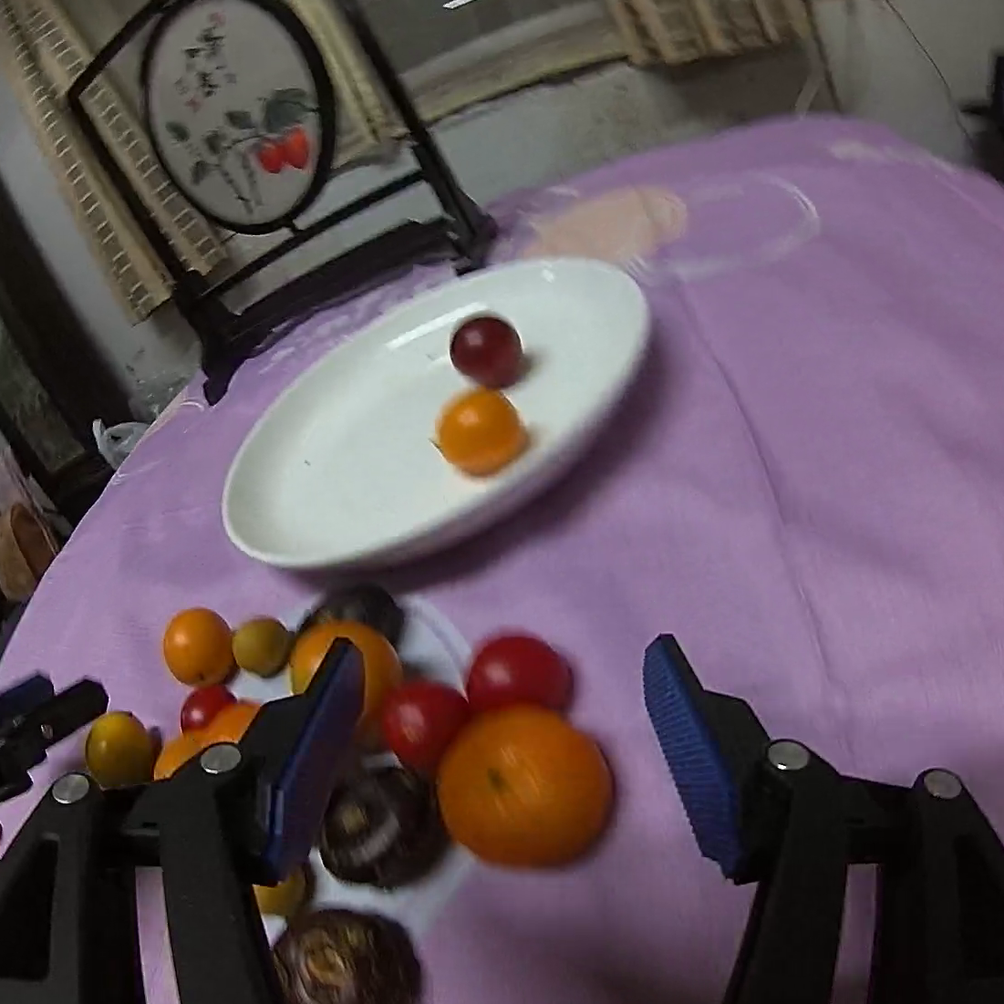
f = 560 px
1. If the white plate at pixel (332,492) were pushed a little toward the right edge of the frame, would it get farther from the centre?
no
2. Is `depth(the dark round fruit at pixel (379,831)) - depth(the dark red fruit at pixel (485,349))` positive or negative?
negative
